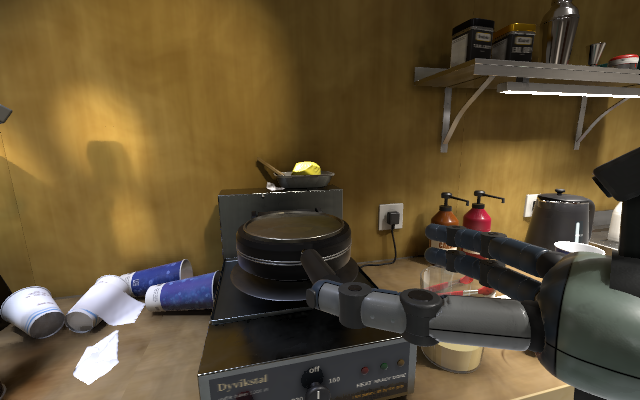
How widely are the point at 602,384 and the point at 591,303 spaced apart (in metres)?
0.029

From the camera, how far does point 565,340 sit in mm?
111

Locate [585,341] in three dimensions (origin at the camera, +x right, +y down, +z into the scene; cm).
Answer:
(10.1, 5.4, 10.7)

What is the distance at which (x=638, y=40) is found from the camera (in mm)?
1011

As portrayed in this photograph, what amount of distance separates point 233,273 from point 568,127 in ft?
4.033

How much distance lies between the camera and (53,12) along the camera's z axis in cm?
61.2

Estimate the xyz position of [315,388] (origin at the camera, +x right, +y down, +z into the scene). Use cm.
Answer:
(-0.6, 23.8, 35.4)

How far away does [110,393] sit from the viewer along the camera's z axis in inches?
17.37

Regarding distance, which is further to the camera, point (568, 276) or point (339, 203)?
point (339, 203)

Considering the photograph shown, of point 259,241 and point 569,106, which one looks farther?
point 569,106

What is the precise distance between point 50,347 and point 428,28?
1182mm

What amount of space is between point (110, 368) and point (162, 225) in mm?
346

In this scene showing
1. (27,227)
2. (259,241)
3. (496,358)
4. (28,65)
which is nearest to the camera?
(259,241)

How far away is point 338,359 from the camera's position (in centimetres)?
37.6

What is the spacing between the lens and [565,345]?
0.111m

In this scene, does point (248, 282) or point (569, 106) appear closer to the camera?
point (248, 282)

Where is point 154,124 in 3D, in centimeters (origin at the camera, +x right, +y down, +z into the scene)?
(-41.2, -18.8, 69.8)

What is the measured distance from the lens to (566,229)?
0.793 meters

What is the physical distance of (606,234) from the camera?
103.0 centimetres

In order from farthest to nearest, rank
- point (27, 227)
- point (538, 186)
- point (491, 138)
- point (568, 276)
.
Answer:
point (538, 186)
point (491, 138)
point (27, 227)
point (568, 276)

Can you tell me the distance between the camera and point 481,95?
901mm

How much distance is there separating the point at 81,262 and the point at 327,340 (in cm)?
70.1

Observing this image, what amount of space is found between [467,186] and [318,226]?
0.694 meters
